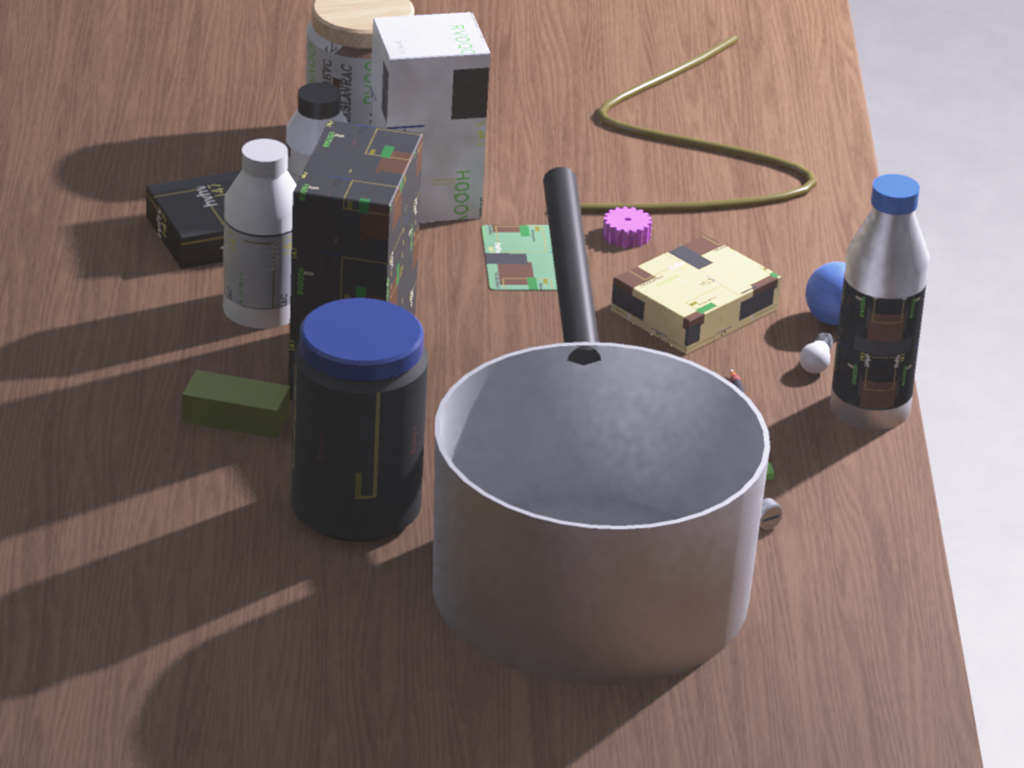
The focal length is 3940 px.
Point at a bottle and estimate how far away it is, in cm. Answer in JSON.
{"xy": [881, 310], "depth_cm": 252.4}
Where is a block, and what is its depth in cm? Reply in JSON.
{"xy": [236, 404], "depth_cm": 252.3}
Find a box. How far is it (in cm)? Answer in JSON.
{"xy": [695, 294], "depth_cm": 265.2}
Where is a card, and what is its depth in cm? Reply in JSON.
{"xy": [519, 257], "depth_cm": 273.2}
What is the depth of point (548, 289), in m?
2.698
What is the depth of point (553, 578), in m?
2.289
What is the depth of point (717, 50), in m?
2.994
